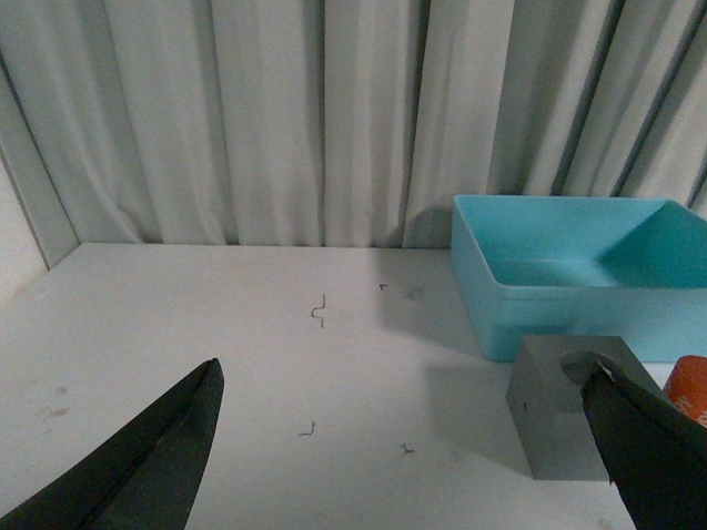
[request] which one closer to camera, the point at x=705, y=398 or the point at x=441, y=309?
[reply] The point at x=705, y=398
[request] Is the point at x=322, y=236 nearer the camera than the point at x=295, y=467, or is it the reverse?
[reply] The point at x=295, y=467
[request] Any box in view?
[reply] Yes
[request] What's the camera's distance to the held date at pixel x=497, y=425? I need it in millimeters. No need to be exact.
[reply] I'd need a view that shows the held date, and this one doesn't.
